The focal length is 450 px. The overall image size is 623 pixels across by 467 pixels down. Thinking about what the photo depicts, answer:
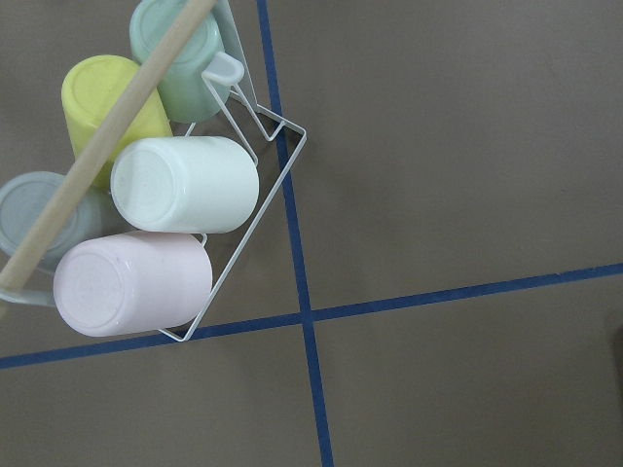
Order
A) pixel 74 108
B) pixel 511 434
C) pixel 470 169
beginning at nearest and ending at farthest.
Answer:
pixel 74 108, pixel 511 434, pixel 470 169

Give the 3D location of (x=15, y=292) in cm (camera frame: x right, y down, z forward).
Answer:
(-16.7, 3.2, 25.4)

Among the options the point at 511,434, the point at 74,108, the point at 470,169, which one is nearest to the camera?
the point at 74,108

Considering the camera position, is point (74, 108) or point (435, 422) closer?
point (74, 108)

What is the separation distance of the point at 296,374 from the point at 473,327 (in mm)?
166

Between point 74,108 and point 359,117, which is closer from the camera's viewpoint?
point 74,108

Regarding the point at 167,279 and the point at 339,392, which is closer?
the point at 167,279

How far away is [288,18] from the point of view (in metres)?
0.473

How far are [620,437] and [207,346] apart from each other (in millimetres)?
372

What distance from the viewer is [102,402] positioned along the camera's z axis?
1.340 feet

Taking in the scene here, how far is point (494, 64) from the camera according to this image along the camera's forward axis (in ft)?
1.500

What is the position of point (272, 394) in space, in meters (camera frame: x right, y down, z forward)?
(-0.036, 0.142, 0.406)

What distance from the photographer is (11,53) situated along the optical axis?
18.71 inches

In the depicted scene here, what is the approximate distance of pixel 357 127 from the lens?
0.450 m

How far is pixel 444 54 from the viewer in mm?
461

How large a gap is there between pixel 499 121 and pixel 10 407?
0.535 meters

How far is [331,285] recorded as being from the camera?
0.422 m

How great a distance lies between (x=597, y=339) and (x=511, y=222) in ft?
0.419

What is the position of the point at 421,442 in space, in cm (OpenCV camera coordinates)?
(9.5, 18.0, 39.5)

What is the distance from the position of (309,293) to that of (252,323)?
0.059 m

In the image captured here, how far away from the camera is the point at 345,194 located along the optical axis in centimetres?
43.8

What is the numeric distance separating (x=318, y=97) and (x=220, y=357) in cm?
27.0

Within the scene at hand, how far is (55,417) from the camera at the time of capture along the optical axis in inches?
16.03
